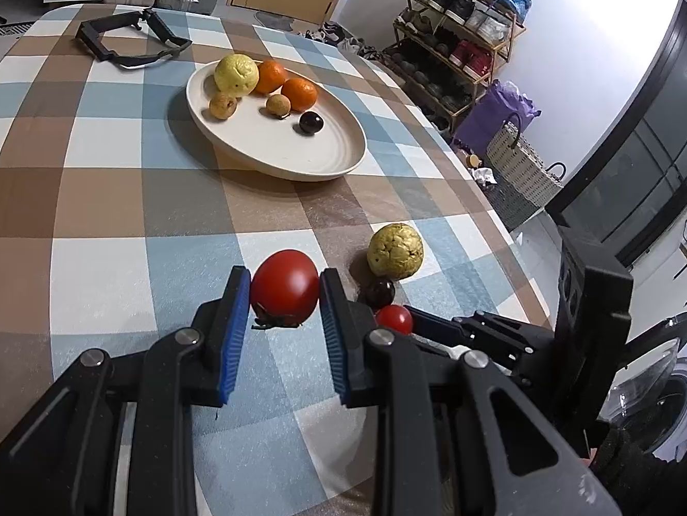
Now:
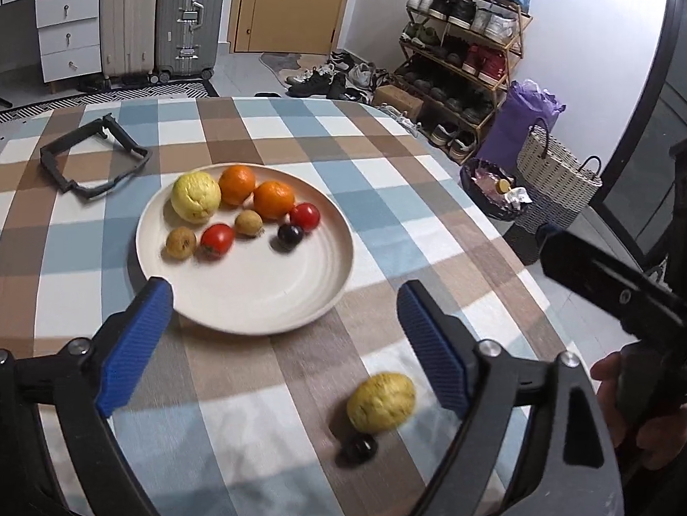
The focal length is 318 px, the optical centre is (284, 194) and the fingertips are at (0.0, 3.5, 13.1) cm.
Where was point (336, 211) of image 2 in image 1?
[349, 114]
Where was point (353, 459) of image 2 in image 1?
[371, 302]
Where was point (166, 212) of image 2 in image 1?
[205, 85]
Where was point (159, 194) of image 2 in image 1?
[199, 70]
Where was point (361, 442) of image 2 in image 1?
[380, 283]
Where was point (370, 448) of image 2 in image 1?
[389, 288]
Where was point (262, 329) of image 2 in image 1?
[292, 173]
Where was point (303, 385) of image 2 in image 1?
[324, 232]
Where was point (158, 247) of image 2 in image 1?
[200, 107]
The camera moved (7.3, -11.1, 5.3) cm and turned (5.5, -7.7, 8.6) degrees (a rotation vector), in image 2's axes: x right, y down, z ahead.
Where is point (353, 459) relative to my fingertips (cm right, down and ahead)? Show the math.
Match in image 1: (371, 302)
Lens distortion: too large to triangulate
Estimated depth ≈ 18.2 cm
Right of the camera ≈ 5.4 cm
Down from the camera ≈ 21.1 cm
Offset = (right, down, depth) − fingertips = (5.4, 21.1, 18.2) − (0.0, 3.5, 13.1) = (5.4, 17.6, 5.1) cm
Would closing now pinch that exact spot? no
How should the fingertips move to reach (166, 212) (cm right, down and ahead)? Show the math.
Match in image 1: (205, 85)
Lens distortion: too large to triangulate
Estimated depth ≈ 35.3 cm
Right of the camera ≈ -13.9 cm
Down from the camera ≈ 2.1 cm
Offset = (right, down, depth) − fingertips = (-13.9, 2.1, 35.3) − (0.0, 3.5, 13.1) = (-13.9, -1.4, 22.2) cm
Would closing now pinch that exact spot? no
